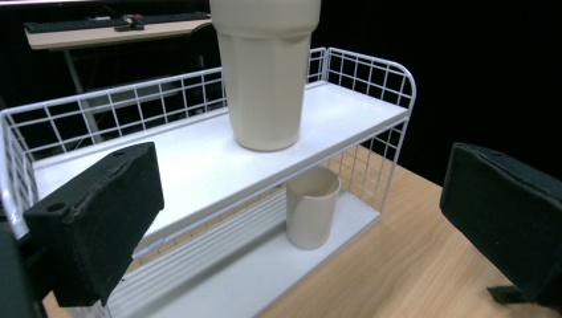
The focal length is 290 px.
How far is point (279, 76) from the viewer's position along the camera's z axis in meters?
0.25

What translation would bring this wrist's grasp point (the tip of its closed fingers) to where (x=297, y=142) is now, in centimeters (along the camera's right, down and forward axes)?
(0.7, -2.0, 18.9)

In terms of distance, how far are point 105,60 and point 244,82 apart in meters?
1.91

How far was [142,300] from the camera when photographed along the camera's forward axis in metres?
0.34

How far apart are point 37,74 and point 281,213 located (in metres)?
1.85

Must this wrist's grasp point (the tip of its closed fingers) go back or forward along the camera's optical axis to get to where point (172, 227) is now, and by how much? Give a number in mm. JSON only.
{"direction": "forward", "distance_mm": 94}

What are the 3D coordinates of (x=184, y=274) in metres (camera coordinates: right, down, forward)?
(-0.125, 0.150, 0.371)

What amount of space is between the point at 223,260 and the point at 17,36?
1.85 m

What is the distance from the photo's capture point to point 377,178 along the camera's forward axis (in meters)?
0.59

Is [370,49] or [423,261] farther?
[370,49]

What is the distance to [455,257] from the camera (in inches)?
17.07

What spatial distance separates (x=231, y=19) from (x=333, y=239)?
0.33 meters

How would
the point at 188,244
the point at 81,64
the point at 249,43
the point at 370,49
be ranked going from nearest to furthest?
the point at 249,43 → the point at 188,244 → the point at 370,49 → the point at 81,64

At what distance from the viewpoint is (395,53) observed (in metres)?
0.79

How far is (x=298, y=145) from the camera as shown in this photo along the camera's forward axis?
29.7 centimetres

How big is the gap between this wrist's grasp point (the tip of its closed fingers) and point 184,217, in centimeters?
13.3

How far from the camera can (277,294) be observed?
355 mm

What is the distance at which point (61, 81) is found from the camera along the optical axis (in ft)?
5.49

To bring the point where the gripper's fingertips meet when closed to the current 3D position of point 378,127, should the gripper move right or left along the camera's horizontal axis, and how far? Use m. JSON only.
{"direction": "right", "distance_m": 0.107}

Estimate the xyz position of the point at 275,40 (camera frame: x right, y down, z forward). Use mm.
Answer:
(-5, -95, 228)

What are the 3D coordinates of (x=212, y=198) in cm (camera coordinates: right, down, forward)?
(-5.4, 3.1, 22.7)

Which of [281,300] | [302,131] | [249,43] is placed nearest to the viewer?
[249,43]

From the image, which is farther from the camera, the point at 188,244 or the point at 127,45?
the point at 127,45

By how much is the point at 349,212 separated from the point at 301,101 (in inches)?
10.52

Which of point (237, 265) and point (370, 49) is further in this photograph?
point (370, 49)

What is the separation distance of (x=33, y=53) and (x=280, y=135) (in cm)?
192.5

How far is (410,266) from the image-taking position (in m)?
0.42
